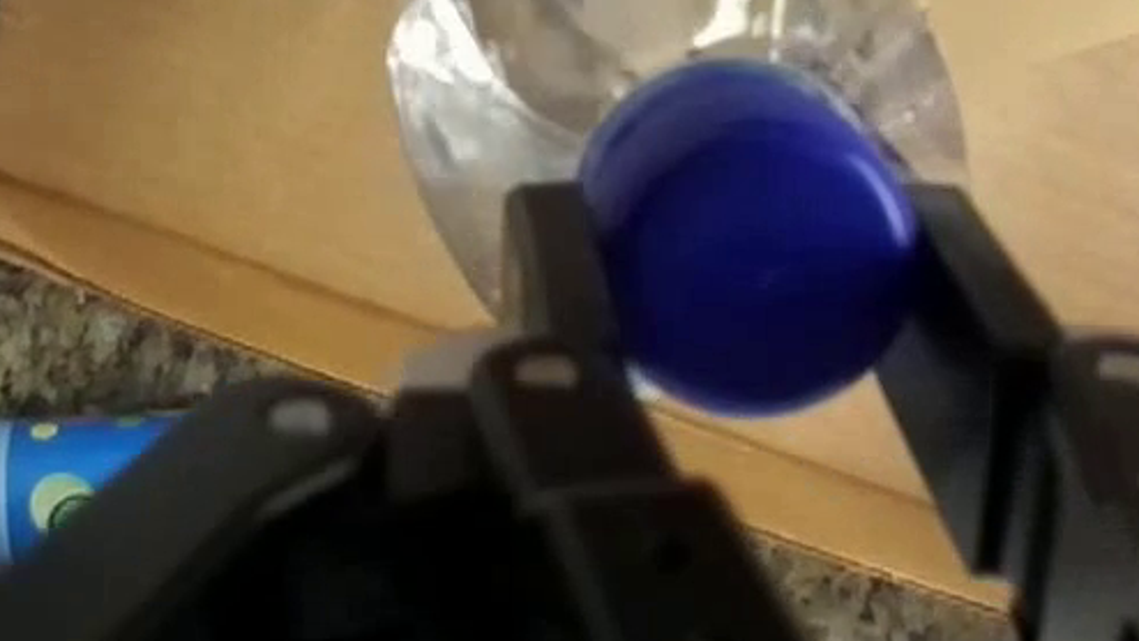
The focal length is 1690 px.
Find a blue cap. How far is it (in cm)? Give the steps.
Pixel: (738, 183)
Endpoints: (710, 63), (802, 404)
Apparent size = √((802 − 710)² + (404 − 63)²) = 353 px
Real size ≈ 3.2 cm
Distance = focal length × real size ÷ apparent size = 1690 × 3.2 ÷ 353 = 15.3 cm
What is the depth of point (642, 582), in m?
0.096
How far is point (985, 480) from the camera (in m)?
0.140
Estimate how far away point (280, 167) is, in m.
0.402
